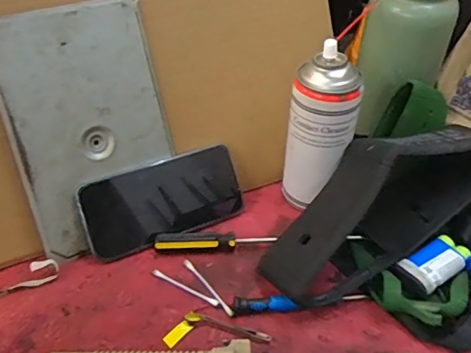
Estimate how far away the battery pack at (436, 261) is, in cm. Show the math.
Endpoints: (406, 288), (462, 246)
Real size ≈ 6.5 cm
Size in the image = sqrt((462 - 406)^2 + (288 - 246)^2) = 70 px
Focal length ≈ 480 px
Depth = focal length * real size / size in the image = 480 * 6.5 / 70 = 44.6 cm
